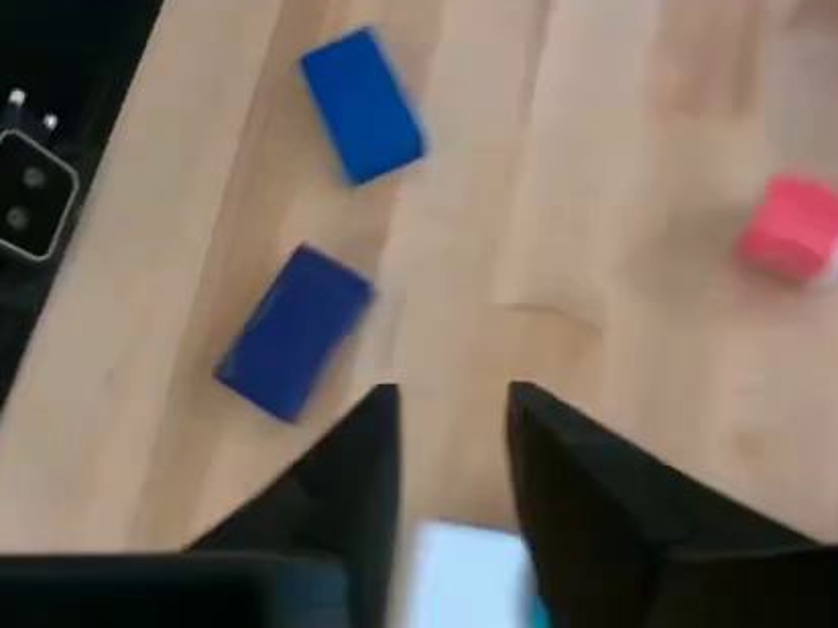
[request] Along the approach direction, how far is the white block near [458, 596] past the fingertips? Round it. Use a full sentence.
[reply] The gripper's remaining advance to be level with the white block near [458, 596] is 0.06 metres.
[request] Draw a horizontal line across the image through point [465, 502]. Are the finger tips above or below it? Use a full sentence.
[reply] The finger tips appear above point [465, 502] in the image.
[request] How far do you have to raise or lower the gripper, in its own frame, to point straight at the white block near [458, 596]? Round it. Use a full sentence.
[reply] The up/down move of the end effector in its own frame that lines it up with the white block near [458, 596] is 0.10 metres down.
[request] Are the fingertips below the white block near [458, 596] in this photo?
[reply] No.
